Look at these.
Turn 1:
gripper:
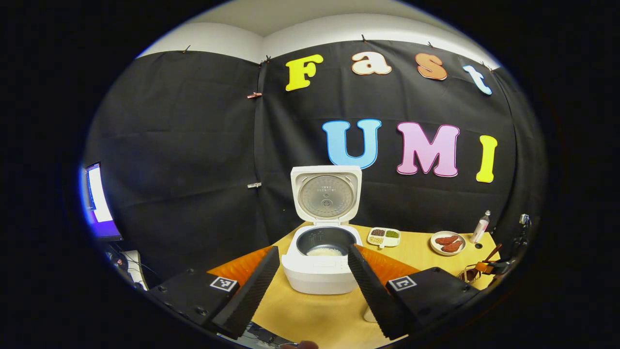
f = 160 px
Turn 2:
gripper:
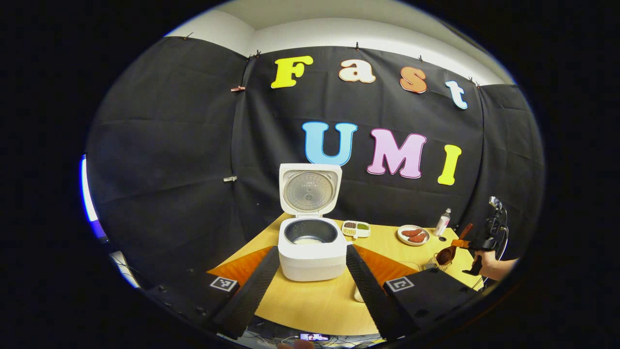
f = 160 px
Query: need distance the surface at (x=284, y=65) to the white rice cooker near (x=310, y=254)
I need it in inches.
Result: About 48.7in.
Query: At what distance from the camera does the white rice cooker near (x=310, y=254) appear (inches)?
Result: The camera is 15.0in from the white rice cooker near (x=310, y=254).
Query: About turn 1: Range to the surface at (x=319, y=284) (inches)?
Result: About 12.1in from the camera.
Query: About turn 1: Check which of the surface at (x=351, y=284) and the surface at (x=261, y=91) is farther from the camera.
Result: It would be the surface at (x=261, y=91).
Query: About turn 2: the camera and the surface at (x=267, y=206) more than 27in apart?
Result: yes
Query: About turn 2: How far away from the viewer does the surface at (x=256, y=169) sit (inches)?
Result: The surface at (x=256, y=169) sits about 40.2in away.
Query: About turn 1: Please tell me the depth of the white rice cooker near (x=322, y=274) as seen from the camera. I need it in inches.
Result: Its depth is about 11.6in.
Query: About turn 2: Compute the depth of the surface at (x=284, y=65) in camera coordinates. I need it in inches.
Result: Roughly 31.8in from the viewpoint.
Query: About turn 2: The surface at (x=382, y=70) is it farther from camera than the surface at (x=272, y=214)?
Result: no
